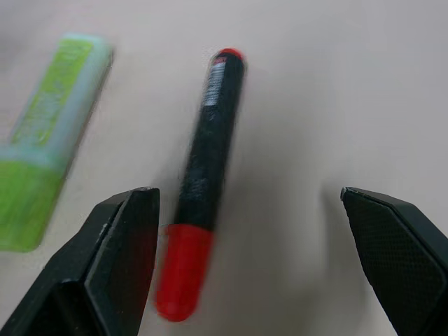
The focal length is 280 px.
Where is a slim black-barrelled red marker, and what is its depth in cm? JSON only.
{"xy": [190, 234], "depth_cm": 9.5}
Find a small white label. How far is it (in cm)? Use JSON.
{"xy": [217, 71], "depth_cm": 12.1}
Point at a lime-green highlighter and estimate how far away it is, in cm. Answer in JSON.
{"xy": [36, 154], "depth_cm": 10.4}
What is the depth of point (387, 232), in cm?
7.3
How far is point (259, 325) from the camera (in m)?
0.09
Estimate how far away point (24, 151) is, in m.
0.10
